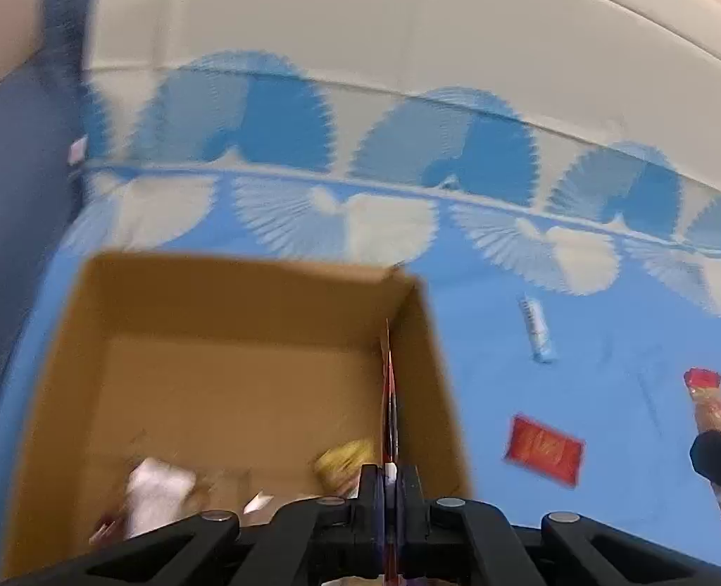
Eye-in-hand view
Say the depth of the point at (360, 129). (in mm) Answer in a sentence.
It's roughly 623 millimeters from the lens.

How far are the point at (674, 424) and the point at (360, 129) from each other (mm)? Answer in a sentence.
It's about 505 millimeters.

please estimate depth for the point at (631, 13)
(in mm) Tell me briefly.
Roughly 523 millimeters from the viewpoint.

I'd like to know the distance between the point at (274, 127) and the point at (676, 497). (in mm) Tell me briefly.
Looks like 612 millimeters.

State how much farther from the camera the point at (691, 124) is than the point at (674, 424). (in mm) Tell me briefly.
Just about 125 millimeters.

